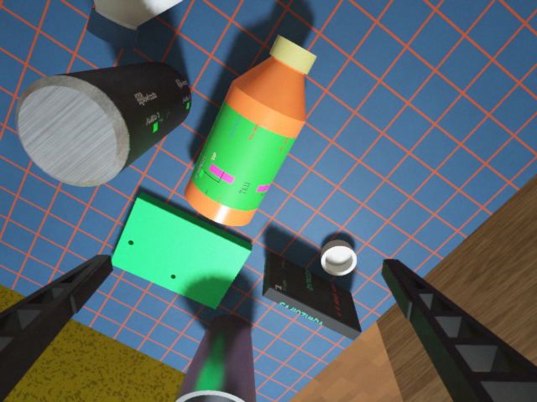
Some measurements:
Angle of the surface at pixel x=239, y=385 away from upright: 7°
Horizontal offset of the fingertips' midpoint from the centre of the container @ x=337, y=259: 14 cm
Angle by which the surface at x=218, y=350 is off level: 82°
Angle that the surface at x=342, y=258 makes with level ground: 1°
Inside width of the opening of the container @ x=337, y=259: 3 cm
